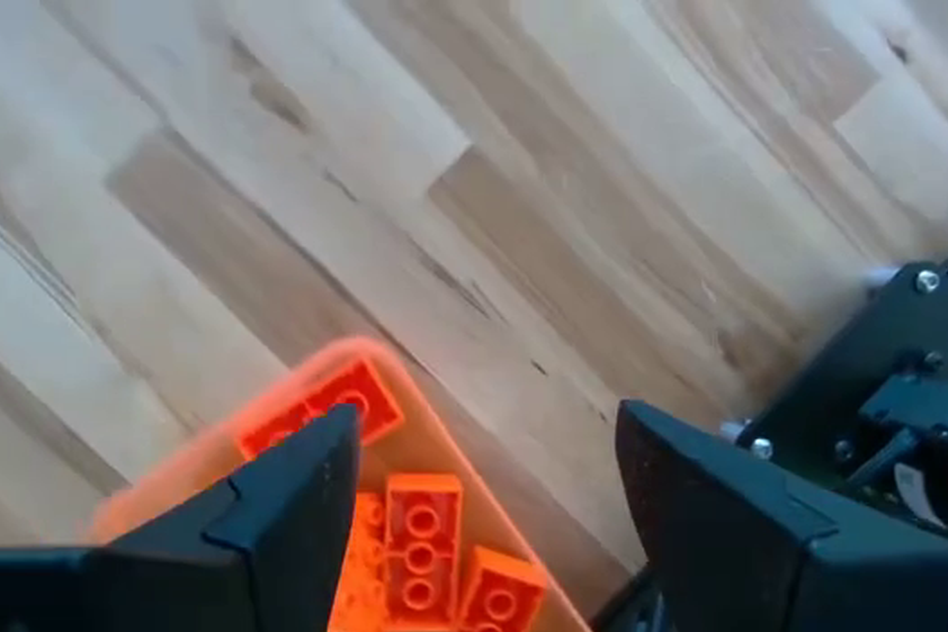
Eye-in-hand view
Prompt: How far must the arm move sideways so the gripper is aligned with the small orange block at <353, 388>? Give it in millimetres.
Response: 46 millimetres to the left

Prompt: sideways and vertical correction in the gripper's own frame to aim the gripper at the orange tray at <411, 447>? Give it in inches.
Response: 0.9 inches to the left, 3.6 inches down

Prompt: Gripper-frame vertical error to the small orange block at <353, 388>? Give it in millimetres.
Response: 53 millimetres down

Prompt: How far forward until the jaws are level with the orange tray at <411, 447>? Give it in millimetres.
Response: 138 millimetres

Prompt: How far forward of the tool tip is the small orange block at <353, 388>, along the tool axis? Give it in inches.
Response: 4.8 inches

